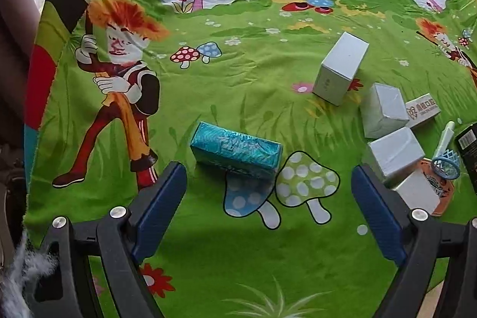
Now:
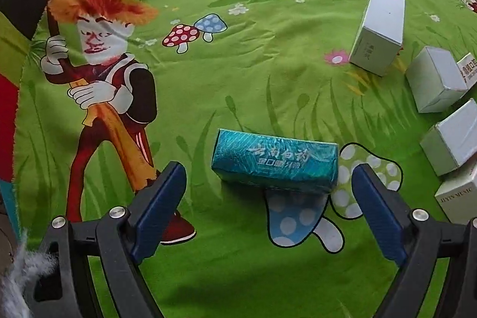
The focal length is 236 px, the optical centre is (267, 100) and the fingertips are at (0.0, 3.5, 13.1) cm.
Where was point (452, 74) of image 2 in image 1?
[395, 106]
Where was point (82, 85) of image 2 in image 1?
[105, 77]
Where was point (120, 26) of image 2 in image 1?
[138, 38]
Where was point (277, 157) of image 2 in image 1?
[236, 145]
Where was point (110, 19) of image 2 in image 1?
[132, 31]
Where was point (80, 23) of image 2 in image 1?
[108, 29]
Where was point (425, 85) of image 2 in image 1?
[371, 115]
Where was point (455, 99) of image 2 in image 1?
[397, 128]
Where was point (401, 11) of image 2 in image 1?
[360, 54]
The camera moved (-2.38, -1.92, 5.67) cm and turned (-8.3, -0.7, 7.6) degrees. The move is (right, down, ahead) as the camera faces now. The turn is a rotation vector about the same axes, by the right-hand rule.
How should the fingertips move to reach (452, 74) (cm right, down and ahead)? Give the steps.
Match in image 1: (395, 106)
Lens distortion: too large to triangulate
Depth by eye ≈ 14.5 cm
Right of the camera ≈ 14.8 cm
Down from the camera ≈ -2.1 cm
From the fingertips = (right, down, depth) - fingertips = (14.8, -2.1, 14.5) - (0.0, 3.5, 13.1) = (14.8, -5.6, 1.4) cm
Between the fingers? no
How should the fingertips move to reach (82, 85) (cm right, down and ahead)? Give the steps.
Match in image 1: (105, 77)
Lens distortion: too large to triangulate
Depth by eye ≈ 14.4 cm
Right of the camera ≈ -14.7 cm
Down from the camera ≈ -1.2 cm
From the fingertips = (right, down, depth) - fingertips = (-14.7, -1.2, 14.4) - (0.0, 3.5, 13.1) = (-14.7, -4.7, 1.3) cm
Between the fingers? no
